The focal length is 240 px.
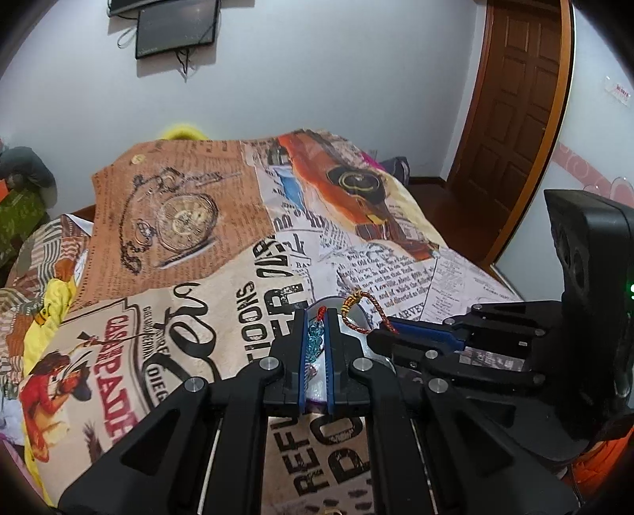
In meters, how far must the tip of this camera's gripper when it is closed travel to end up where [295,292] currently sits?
0.110

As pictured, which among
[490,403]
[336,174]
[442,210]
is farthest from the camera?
[442,210]

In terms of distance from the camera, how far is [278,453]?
126mm

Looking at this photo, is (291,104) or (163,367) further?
(291,104)

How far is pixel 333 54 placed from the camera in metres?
0.998

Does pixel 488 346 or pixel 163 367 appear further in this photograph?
pixel 163 367

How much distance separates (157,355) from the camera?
176 mm

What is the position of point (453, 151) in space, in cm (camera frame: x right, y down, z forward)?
(118.2, -89.8, 173.5)

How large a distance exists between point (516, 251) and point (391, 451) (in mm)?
1299

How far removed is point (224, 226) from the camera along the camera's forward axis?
0.400m

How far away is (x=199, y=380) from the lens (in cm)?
6.7

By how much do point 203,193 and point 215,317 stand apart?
304mm

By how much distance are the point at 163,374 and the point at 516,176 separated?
6.636 ft

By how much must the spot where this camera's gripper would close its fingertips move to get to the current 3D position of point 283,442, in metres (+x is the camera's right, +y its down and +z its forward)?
(-0.024, 0.097, 0.003)

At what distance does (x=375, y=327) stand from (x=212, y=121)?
4.166 ft

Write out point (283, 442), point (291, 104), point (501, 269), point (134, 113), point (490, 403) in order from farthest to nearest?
1. point (291, 104)
2. point (501, 269)
3. point (134, 113)
4. point (283, 442)
5. point (490, 403)

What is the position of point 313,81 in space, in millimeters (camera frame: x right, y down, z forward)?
(-23, -947, 1087)

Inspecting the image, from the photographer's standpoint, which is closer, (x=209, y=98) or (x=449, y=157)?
(x=209, y=98)

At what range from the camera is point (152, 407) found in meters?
0.141

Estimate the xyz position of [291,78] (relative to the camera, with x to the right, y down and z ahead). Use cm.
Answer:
(-13.8, -93.1, 103.1)

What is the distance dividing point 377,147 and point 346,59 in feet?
2.211

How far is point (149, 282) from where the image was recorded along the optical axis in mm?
326

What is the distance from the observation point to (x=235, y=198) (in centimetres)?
42.6

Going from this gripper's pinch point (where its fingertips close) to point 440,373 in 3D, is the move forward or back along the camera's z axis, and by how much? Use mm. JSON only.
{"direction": "back", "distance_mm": 37}

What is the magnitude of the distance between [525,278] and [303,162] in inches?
44.99

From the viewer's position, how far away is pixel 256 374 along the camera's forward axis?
0.238ft

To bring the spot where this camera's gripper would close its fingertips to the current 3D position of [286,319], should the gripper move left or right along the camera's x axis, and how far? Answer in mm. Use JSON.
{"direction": "left", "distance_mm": 28}
